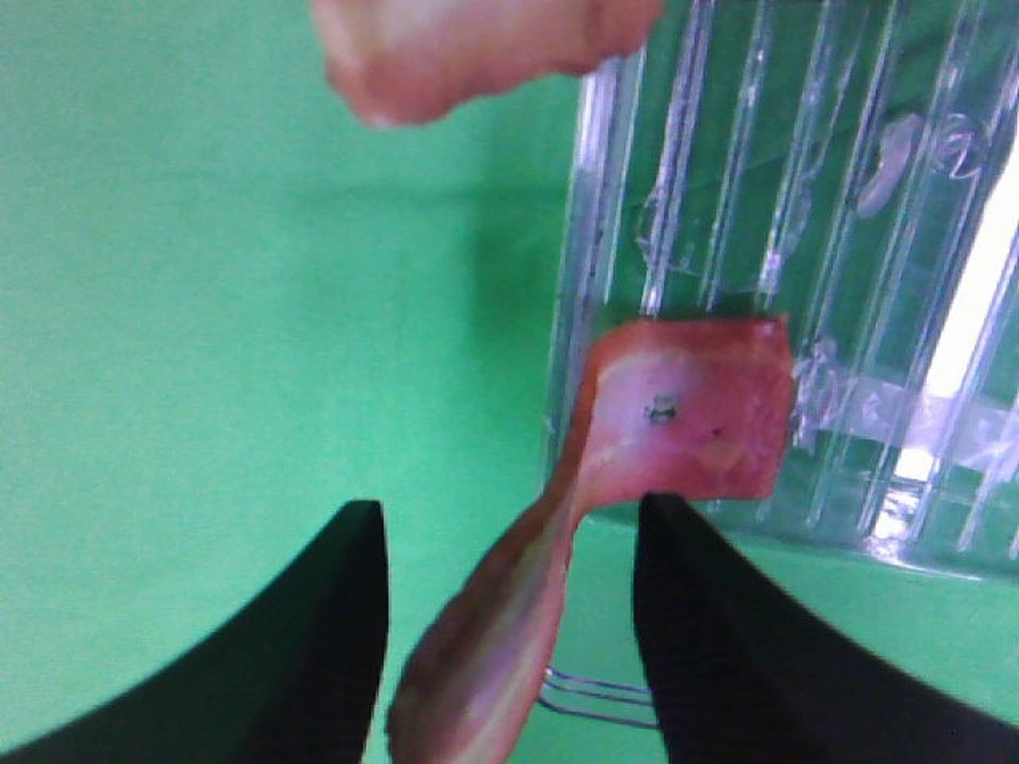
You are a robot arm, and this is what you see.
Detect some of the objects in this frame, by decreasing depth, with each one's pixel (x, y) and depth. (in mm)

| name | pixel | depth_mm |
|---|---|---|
| pink rubbery strip | [691, 409] | 167 |
| clear plastic box | [847, 171] | 148 |

